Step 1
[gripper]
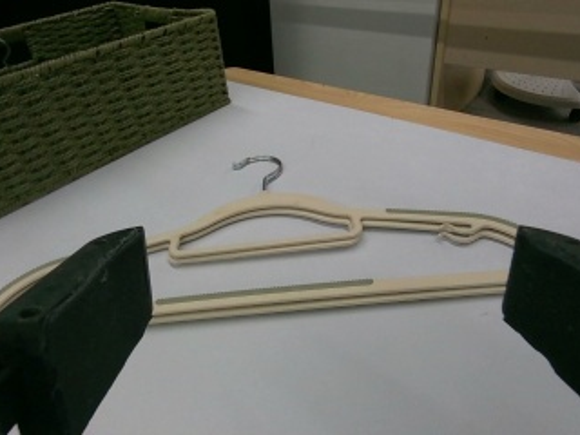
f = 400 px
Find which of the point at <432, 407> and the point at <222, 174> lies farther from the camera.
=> point at <222, 174>
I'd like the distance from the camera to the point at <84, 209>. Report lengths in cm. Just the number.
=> 38.8
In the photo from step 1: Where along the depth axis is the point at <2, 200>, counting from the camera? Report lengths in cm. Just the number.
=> 38.5
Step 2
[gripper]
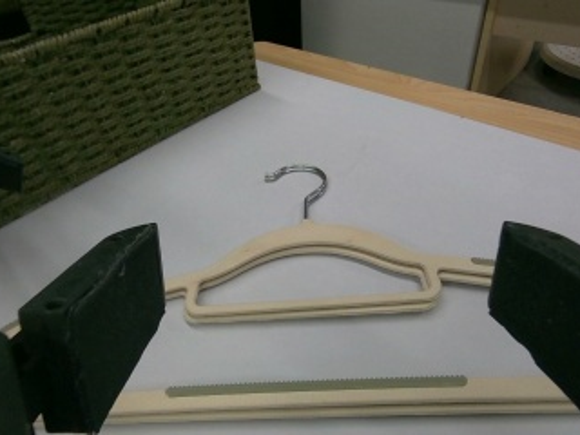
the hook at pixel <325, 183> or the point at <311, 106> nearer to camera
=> hook at pixel <325, 183>
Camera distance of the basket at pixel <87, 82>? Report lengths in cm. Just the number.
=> 33.2
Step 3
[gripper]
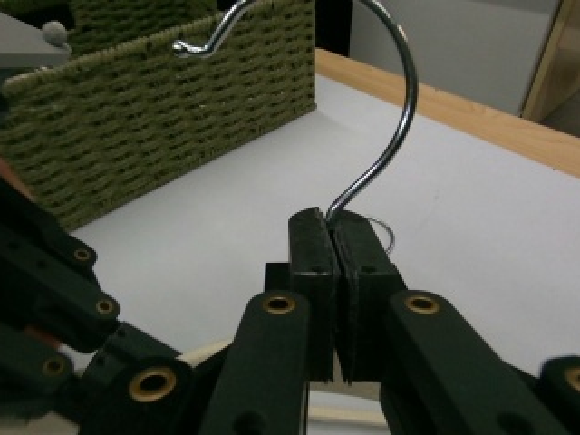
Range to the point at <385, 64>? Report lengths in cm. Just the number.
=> 147.7
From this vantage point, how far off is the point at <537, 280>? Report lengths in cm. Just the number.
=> 24.7
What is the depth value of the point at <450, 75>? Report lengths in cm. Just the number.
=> 139.9
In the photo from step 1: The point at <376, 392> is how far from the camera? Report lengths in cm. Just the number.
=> 21.6
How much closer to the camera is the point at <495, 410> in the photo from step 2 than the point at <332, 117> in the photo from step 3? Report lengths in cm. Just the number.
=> 22.8
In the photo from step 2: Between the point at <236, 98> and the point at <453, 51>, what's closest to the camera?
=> point at <236, 98>
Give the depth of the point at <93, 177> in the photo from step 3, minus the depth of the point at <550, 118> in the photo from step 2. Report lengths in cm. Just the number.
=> -9.5
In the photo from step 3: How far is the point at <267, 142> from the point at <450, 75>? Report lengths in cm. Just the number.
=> 125.1
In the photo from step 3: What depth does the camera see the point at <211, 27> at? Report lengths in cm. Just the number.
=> 30.6
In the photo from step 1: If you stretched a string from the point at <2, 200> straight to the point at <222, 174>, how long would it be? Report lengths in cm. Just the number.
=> 21.5
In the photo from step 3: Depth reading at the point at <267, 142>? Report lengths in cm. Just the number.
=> 38.8
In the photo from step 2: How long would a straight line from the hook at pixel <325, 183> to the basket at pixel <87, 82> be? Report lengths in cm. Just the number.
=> 21.8
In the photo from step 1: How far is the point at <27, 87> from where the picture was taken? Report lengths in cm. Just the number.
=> 37.0
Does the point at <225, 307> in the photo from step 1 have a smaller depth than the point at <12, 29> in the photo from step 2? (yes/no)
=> Yes
